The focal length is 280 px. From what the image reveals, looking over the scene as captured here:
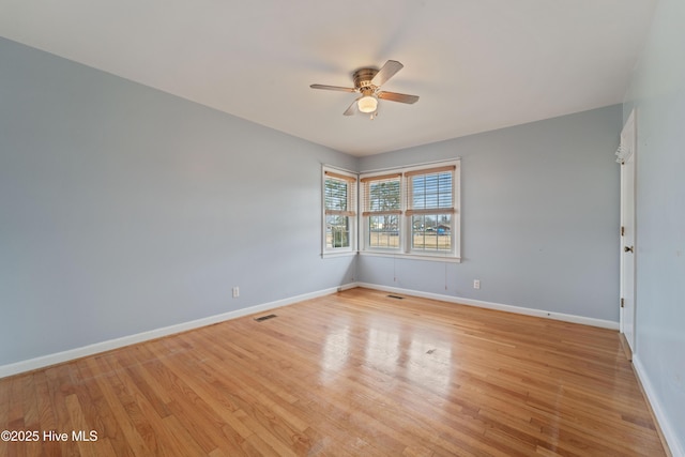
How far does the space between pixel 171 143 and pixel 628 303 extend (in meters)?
5.06

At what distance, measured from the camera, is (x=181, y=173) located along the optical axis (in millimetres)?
3102

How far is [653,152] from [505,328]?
2170 millimetres

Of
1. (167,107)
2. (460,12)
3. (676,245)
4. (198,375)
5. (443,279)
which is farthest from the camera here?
(443,279)

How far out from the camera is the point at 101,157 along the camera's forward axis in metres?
2.57

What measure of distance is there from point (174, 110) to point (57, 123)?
99 centimetres

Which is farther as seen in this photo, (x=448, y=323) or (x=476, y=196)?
(x=476, y=196)

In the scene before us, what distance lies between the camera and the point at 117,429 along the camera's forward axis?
161 centimetres

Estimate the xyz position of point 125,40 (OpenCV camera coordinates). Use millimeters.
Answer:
(-1681, -1461, 2146)

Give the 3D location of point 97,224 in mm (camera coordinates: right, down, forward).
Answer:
(-2261, -40, 2559)

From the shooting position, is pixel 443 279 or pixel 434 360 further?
pixel 443 279

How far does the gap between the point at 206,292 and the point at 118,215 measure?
47.7 inches

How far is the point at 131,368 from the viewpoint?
2.29 meters

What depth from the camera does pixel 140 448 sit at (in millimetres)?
1470

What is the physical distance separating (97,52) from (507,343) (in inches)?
180

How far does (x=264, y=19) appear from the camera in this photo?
6.27 feet

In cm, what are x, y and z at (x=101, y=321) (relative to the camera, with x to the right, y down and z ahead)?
(-224, 87, 257)

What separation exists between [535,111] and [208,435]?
4404 mm

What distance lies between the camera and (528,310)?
3688mm

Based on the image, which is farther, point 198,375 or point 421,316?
point 421,316

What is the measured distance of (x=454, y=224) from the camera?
4.33m

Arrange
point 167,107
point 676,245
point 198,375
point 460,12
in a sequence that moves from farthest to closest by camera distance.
point 167,107 > point 198,375 > point 460,12 > point 676,245

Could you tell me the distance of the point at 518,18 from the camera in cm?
187
